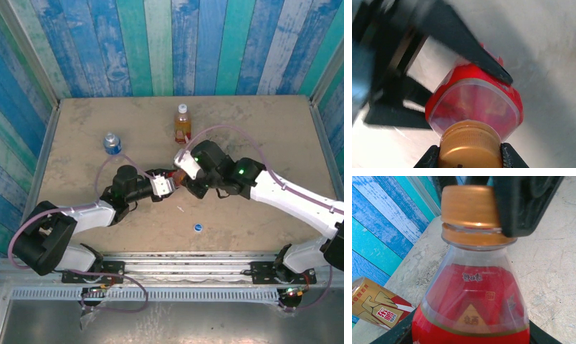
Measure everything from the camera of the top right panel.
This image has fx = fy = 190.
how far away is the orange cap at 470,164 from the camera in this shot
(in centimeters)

7.4 cm

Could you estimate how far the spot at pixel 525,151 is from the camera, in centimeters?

26.8 cm

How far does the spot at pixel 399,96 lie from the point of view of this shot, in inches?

5.9 in

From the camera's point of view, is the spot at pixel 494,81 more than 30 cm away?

No

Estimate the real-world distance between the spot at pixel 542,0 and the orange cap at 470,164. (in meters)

0.340 m

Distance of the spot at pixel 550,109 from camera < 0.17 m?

No

